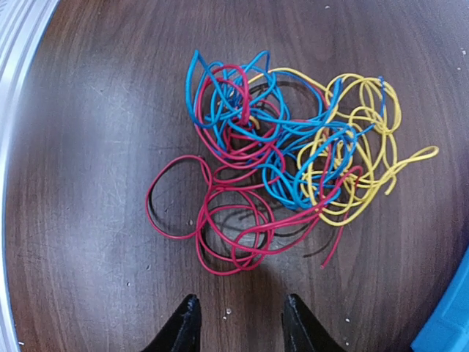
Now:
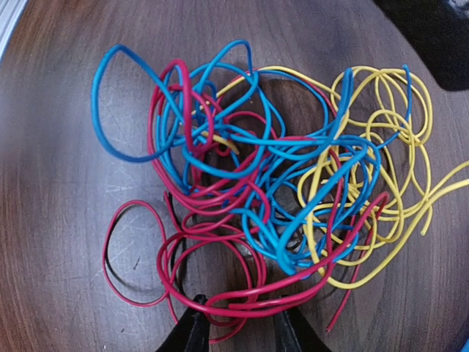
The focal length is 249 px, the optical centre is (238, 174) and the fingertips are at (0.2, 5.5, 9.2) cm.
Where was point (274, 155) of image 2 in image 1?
[284, 131]
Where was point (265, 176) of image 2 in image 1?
[277, 145]
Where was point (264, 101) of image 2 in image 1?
[279, 93]
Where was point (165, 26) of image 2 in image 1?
[200, 28]
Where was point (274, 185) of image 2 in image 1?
[281, 152]
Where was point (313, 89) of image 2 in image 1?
[312, 88]
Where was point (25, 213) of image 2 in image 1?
[68, 166]
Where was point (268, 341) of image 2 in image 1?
[272, 279]
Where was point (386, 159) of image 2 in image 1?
[363, 143]
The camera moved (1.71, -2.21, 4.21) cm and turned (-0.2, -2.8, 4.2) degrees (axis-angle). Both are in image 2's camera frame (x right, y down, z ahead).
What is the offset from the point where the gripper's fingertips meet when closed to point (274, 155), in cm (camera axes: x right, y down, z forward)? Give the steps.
Match in image 1: (284, 131)
Lens distortion: small
Without the rotation = (284, 131) rotated by (0.2, 2.8, -4.2) degrees = (293, 126)
Parallax in y = 126 - 155 = -29 px
Pixels from centre = 126 - 174 = -48 px
Depth = (focal length * move down - pixels from centre * move ahead) / parallax = (249 * (-2.21) - (-48) * 4.21) / (-29) = (-550.29 - (-202.08)) / (-29) = -348.21 / (-29) = 12.0 cm
Right of the camera = (x - centre x) * depth / focal length = (274 - 238) * 12.0 / 249 = 1.7 cm
Down from the camera = (y - centre y) * depth / focal length = (155 - 174) * 12.0 / 249 = -0.9 cm
From the fingertips = (right, down, depth) - fingertips = (1.7, -0.9, 12.0) - (0.2, 5.5, 9.2) = (1.5, -6.4, 2.8) cm
Between the fingers? no
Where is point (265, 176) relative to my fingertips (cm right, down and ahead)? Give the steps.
Match in image 1: (277, 145)
Lens distortion: small
Without the rotation = (277, 145) rotated by (0.2, 2.8, -4.2) degrees = (287, 141)
Parallax in y = 141 - 176 = -35 px
Pixels from centre = 141 - 174 = -33 px
Depth = (focal length * move down - pixels from centre * move ahead) / parallax = (249 * (-2.21) - (-33) * 4.21) / (-35) = (-550.29 - (-138.93)) / (-35) = -411.36 / (-35) = 11.8 cm
Right of the camera = (x - centre x) * depth / focal length = (265 - 238) * 11.8 / 249 = 1.3 cm
Down from the camera = (y - centre y) * depth / focal length = (176 - 174) * 11.8 / 249 = 0.1 cm
From the fingertips = (right, down, depth) - fingertips = (1.3, 0.1, 11.8) - (0.2, 5.5, 9.2) = (1.1, -5.4, 2.6) cm
Between the fingers? no
